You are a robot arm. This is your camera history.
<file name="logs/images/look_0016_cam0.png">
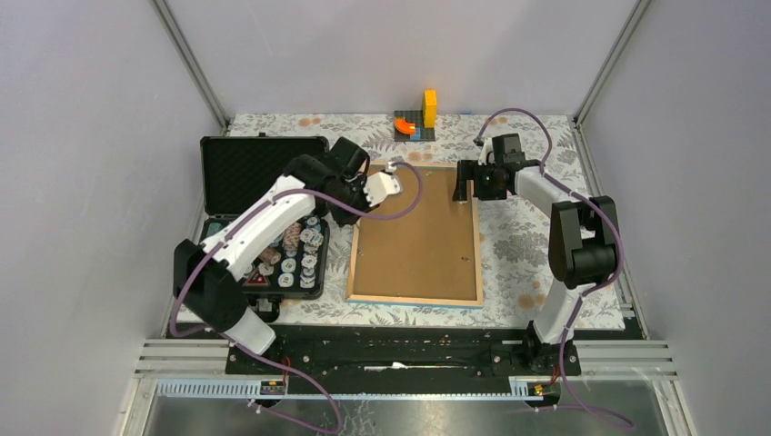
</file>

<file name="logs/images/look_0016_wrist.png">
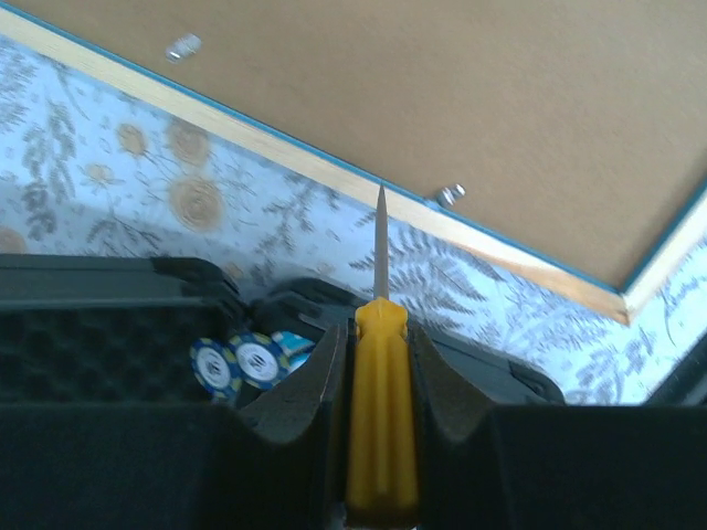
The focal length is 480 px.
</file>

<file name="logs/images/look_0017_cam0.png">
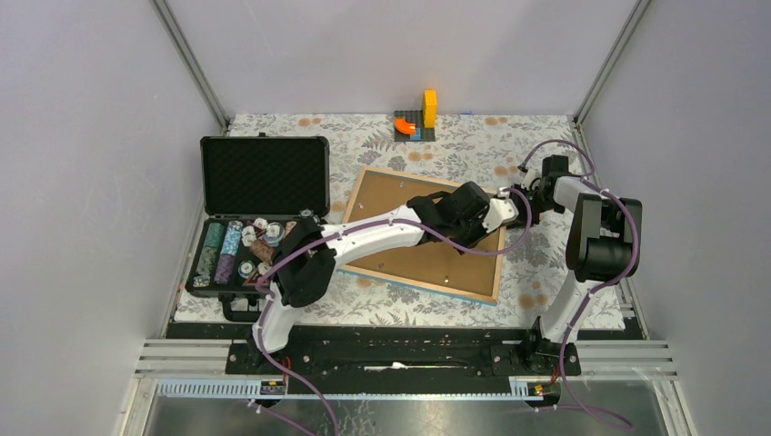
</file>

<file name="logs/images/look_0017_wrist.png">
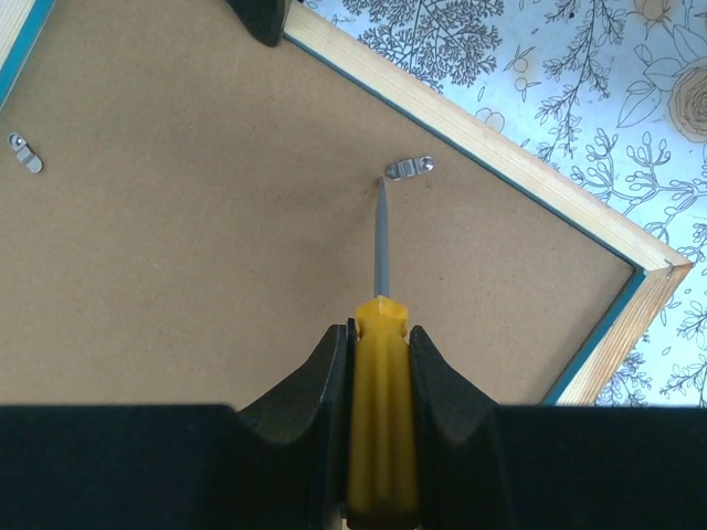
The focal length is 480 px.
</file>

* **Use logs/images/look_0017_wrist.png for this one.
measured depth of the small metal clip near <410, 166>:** 23.1 centimeters.
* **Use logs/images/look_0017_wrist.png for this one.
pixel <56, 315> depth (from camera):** 26.5 centimeters.
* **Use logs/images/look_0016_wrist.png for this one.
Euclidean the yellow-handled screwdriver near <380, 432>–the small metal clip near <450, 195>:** 19.8 centimeters.
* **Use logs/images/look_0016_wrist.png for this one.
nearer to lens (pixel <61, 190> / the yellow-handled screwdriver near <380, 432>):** The yellow-handled screwdriver near <380, 432>.
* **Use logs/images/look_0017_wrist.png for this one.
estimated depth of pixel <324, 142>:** 23.9 centimeters.
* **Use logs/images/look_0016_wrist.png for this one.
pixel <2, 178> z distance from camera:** 34.5 centimeters.
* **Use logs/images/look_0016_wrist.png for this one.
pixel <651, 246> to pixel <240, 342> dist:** 24.6 centimeters.
